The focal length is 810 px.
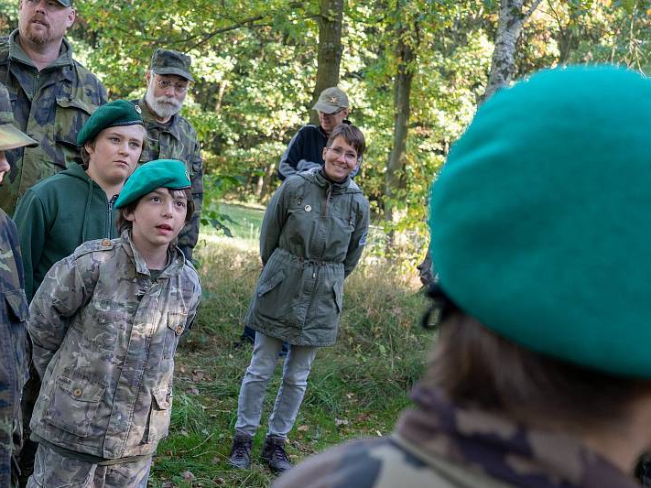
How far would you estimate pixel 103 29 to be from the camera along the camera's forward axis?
42.2 ft

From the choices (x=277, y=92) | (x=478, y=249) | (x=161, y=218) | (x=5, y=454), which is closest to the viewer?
(x=478, y=249)

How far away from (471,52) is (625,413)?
21.7 metres

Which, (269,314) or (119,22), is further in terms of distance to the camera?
(119,22)

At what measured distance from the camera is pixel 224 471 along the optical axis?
515 centimetres

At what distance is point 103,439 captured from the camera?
11.0 feet

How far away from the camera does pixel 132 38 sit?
478 inches

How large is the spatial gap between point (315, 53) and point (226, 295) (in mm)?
21066

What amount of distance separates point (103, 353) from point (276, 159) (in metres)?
27.9

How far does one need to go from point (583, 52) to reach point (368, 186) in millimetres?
10429

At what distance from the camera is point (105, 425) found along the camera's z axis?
3.36 m

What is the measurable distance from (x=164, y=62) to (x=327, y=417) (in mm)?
3091

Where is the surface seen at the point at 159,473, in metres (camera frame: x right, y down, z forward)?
(-1.02, 1.41, 5.01)

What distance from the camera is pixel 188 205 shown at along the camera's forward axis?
392cm

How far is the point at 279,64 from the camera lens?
97.9 feet

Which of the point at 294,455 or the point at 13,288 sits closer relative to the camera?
the point at 13,288

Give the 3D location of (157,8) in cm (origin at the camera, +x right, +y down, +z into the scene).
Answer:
(-233, -325, 1125)

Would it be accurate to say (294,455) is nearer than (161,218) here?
No

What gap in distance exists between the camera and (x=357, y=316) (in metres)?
8.71

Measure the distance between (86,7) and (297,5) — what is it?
3521 millimetres

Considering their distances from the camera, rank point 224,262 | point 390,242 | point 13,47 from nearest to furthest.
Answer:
1. point 13,47
2. point 224,262
3. point 390,242

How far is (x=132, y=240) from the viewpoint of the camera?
12.0 feet

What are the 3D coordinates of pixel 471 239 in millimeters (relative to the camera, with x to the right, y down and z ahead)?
(176, -6, 981)
